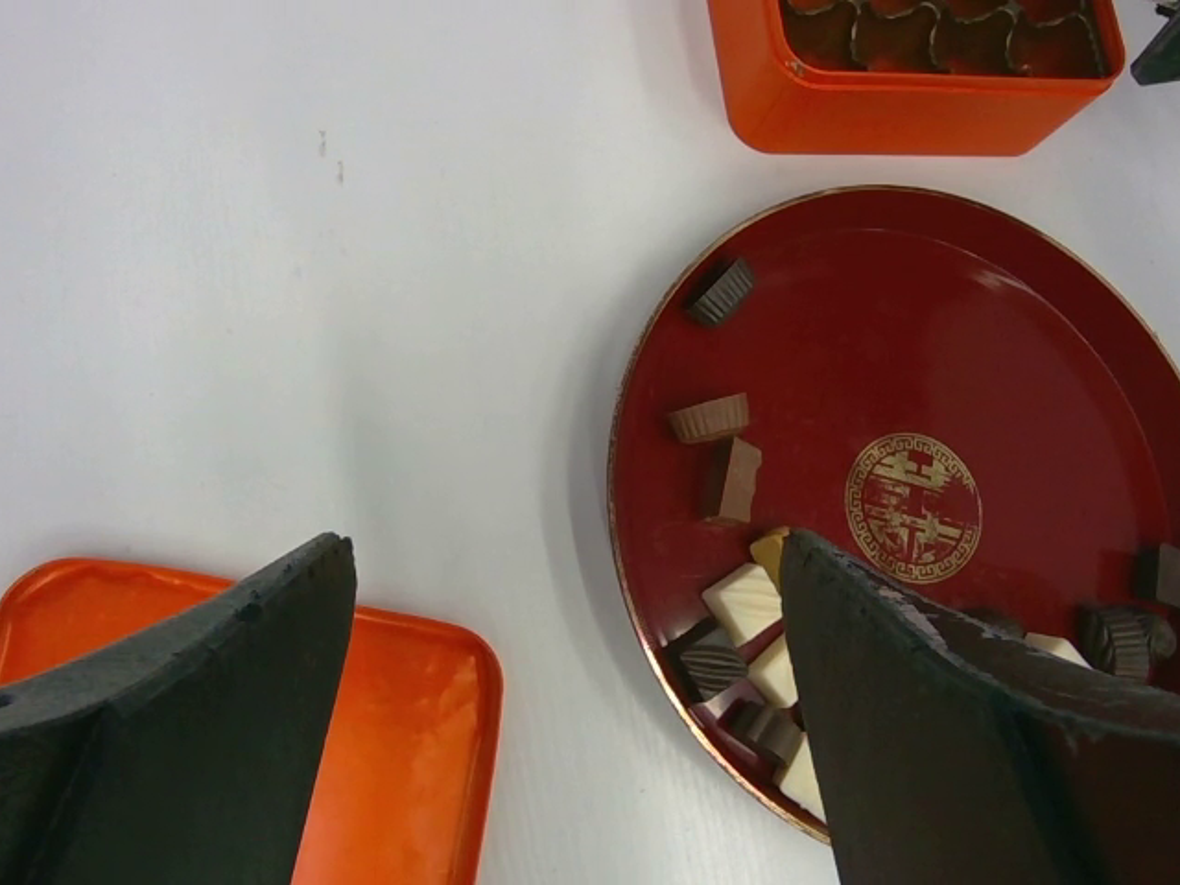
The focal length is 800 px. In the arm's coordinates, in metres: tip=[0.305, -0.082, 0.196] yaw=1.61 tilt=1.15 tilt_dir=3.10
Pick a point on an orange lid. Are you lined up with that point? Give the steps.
Orange lid: pixel (397, 815)
Going straight down, the gripper lands at: (495, 605)
Offset right in the picture ≈ -0.035 m
Offset up in the picture ≈ -0.079 m
Picture right, in the arm's axes = (cos(yaw), sin(yaw)) = (cos(1.61), sin(1.61)) = (-0.039, 0.999)
Picture up, in the arm's axes = (-sin(yaw), cos(yaw)) = (-0.999, -0.039)
Move = offset right × picture right + offset up × picture up = -0.035 × (-0.039, 0.999) + (-0.079) × (-0.999, -0.039) = (0.080, -0.032) m
New position = tip + move = (0.305, -0.082) + (0.080, -0.032) = (0.385, -0.114) m
Length of the move = √(0.080² + (-0.032)²) = 0.086 m
Lined up (within 0.02 m)? 0.086 ≥ 0.02, so no
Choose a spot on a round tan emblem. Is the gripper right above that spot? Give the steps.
Round tan emblem: pixel (911, 498)
Going straight down, the gripper lands at: (495, 605)
Offset right in the picture ≈ 0.191 m
Offset up in the picture ≈ 0.048 m
Picture right, in the arm's axes = (cos(yaw), sin(yaw)) = (cos(1.61), sin(1.61)) = (-0.039, 0.999)
Picture up, in the arm's axes = (-sin(yaw), cos(yaw)) = (-0.999, -0.039)
Move = offset right × picture right + offset up × picture up = 0.191 × (-0.039, 0.999) + 0.048 × (-0.999, -0.039) = (-0.055, 0.189) m
New position = tip + move = (0.305, -0.082) + (-0.055, 0.189) = (0.250, 0.107) m
Length of the move = √((-0.055)² + 0.189²) = 0.197 m
Lined up (within 0.02 m)? 0.197 ≥ 0.02, so no
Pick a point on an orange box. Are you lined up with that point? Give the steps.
Orange box: pixel (804, 109)
Going straight down, the gripper lands at: (495, 605)
Offset right in the picture ≈ 0.138 m
Offset up in the picture ≈ 0.225 m
Picture right, in the arm's axes = (cos(yaw), sin(yaw)) = (cos(1.61), sin(1.61)) = (-0.039, 0.999)
Picture up, in the arm's axes = (-sin(yaw), cos(yaw)) = (-0.999, -0.039)
Move = offset right × picture right + offset up × picture up = 0.138 × (-0.039, 0.999) + 0.225 × (-0.999, -0.039) = (-0.230, 0.129) m
New position = tip + move = (0.305, -0.082) + (-0.230, 0.129) = (0.075, 0.047) m
Length of the move = √((-0.230)² + 0.129²) = 0.264 m
Lined up (within 0.02 m)? 0.264 ≥ 0.02, so no
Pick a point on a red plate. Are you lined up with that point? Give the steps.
Red plate: pixel (928, 349)
Going straight down, the gripper lands at: (495, 605)
Offset right in the picture ≈ 0.209 m
Offset up in the picture ≈ 0.122 m
Picture right, in the arm's axes = (cos(yaw), sin(yaw)) = (cos(1.61), sin(1.61)) = (-0.039, 0.999)
Picture up, in the arm's axes = (-sin(yaw), cos(yaw)) = (-0.999, -0.039)
Move = offset right × picture right + offset up × picture up = 0.209 × (-0.039, 0.999) + 0.122 × (-0.999, -0.039) = (-0.130, 0.204) m
New position = tip + move = (0.305, -0.082) + (-0.130, 0.204) = (0.175, 0.122) m
Length of the move = √((-0.130)² + 0.204²) = 0.242 m
Lined up (within 0.02 m)? 0.242 ≥ 0.02, so no
